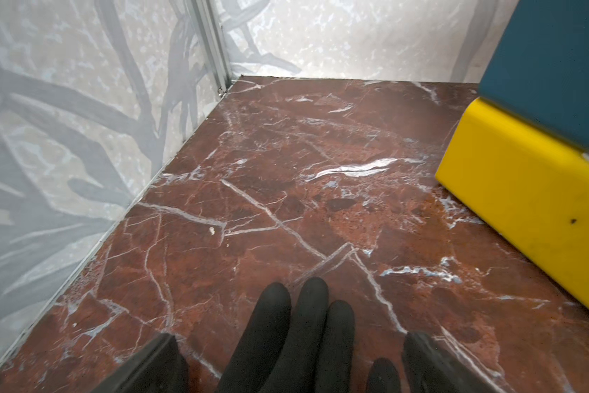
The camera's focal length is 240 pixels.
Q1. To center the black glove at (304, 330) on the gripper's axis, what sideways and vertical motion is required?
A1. right 9mm; down 36mm

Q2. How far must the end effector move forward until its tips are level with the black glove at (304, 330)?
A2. 34mm

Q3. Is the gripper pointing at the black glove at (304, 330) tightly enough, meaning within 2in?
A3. yes

